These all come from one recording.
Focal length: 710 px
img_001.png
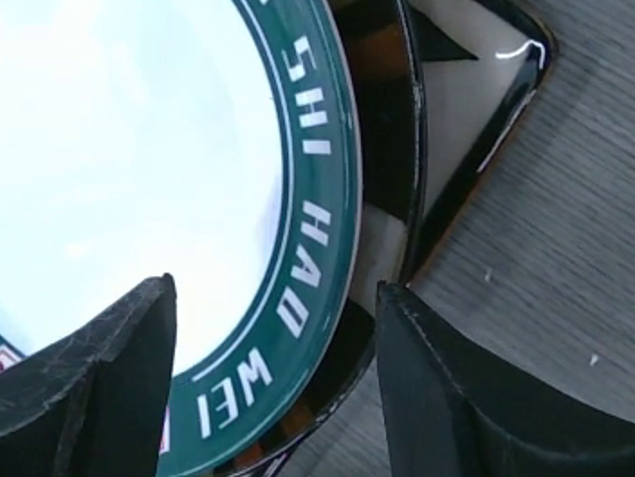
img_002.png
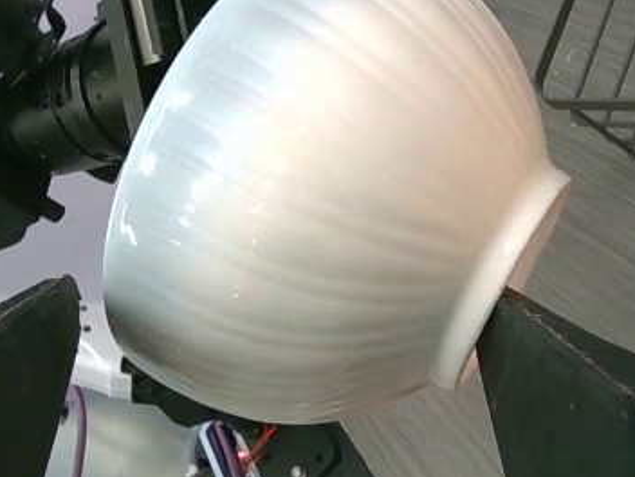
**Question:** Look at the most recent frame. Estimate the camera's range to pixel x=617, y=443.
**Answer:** about 8.8 centimeters

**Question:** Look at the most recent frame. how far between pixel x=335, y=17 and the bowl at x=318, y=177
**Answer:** about 2.9 centimeters

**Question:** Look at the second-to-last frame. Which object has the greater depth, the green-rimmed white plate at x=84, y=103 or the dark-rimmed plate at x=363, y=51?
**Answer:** the green-rimmed white plate

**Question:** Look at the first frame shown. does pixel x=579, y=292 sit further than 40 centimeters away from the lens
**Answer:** nope

